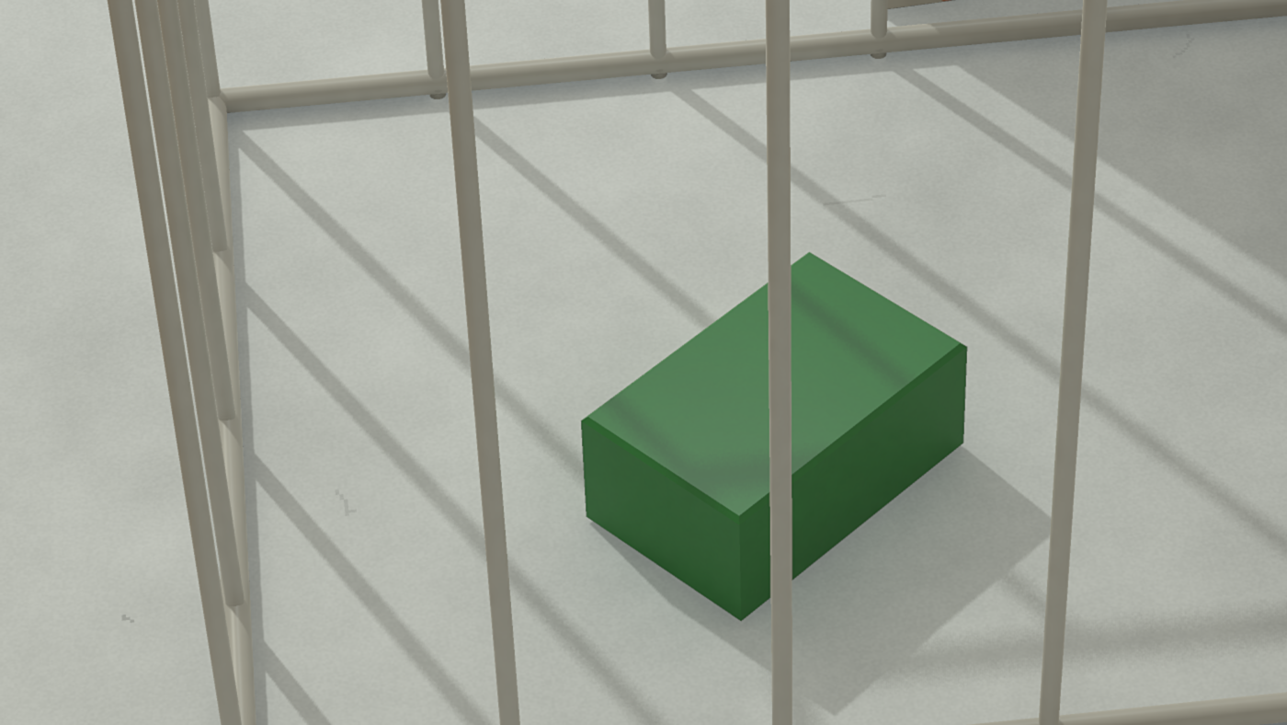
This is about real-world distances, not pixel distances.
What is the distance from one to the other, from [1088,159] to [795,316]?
140 millimetres

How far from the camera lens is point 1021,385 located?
0.724m

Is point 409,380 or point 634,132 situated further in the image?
point 634,132

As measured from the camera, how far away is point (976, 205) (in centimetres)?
76.2

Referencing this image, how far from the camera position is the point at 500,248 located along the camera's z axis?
75.6cm

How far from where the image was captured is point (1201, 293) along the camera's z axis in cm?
74.1

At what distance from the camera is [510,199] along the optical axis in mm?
767

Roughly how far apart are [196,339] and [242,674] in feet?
0.218

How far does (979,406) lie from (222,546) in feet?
0.480

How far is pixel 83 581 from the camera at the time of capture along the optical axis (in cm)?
69.5

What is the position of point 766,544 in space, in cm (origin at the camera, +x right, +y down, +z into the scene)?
(2.1, 3.2, 67.5)

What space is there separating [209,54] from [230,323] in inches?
2.70

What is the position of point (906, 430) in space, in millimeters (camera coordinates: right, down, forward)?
(47, 12, 693)

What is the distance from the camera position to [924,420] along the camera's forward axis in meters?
0.696

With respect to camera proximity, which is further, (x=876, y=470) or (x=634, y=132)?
(x=634, y=132)

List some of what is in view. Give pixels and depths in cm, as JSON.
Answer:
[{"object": "block", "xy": [712, 434], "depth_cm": 68.0}]

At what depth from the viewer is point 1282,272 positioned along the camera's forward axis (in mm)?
745

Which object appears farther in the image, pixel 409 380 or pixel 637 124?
pixel 637 124
